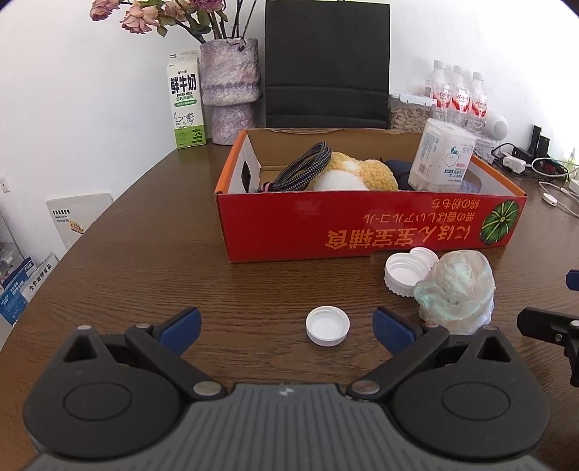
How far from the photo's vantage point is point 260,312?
0.199m

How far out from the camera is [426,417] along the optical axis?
4.4 cm

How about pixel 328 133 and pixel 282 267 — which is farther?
pixel 328 133

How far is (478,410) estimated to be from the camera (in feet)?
0.134

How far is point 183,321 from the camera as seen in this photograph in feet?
0.370

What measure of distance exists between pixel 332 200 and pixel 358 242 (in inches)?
2.05

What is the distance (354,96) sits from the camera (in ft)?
1.578

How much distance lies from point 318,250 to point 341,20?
47.6 cm

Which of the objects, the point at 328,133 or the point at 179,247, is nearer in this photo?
the point at 179,247

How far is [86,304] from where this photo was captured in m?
0.200

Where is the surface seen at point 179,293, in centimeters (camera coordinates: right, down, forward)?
(-9.3, 4.4, 21.6)

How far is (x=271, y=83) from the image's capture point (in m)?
0.481

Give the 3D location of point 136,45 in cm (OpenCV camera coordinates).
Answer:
(-40.7, -53.2, 49.6)

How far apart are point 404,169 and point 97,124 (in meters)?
0.848

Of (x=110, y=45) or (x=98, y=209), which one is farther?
(x=98, y=209)

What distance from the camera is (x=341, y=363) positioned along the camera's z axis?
0.531ft

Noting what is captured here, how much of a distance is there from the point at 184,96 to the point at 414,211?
540 mm
